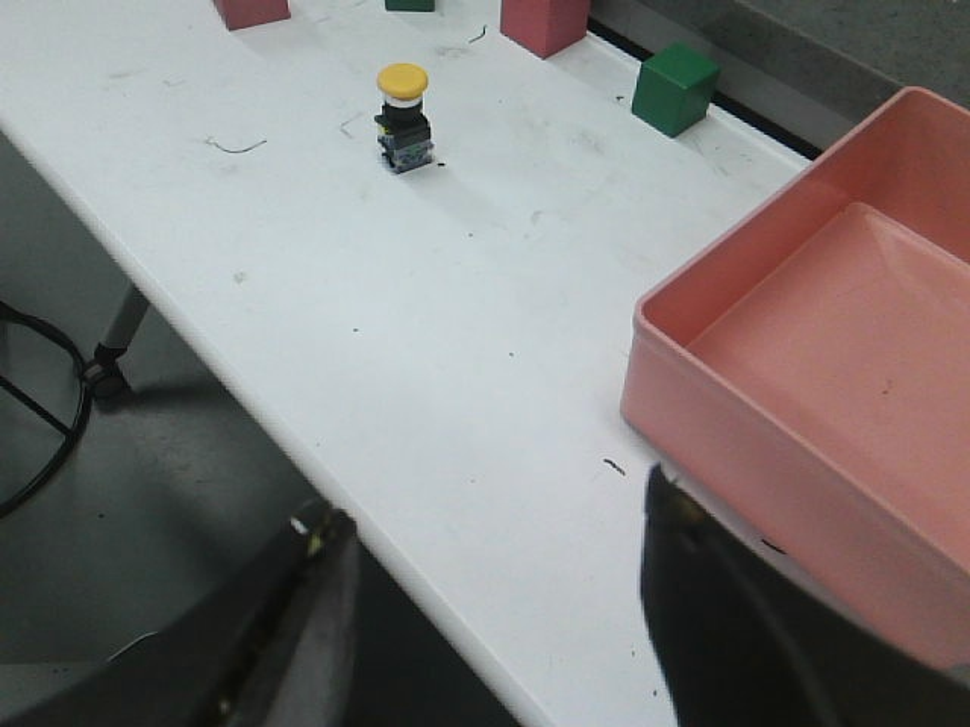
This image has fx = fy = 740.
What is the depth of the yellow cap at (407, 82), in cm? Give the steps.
True size ≈ 3.7 cm
Endpoints: (378, 82), (428, 82)
Size in pixels = 428 - 378 = 50 px
Depth = focal length * true size / size in pixels = 740 * 3.7 / 50 = 54.8 cm
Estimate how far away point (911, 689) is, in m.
0.063
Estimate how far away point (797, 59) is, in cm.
58.9
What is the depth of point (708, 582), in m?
0.085
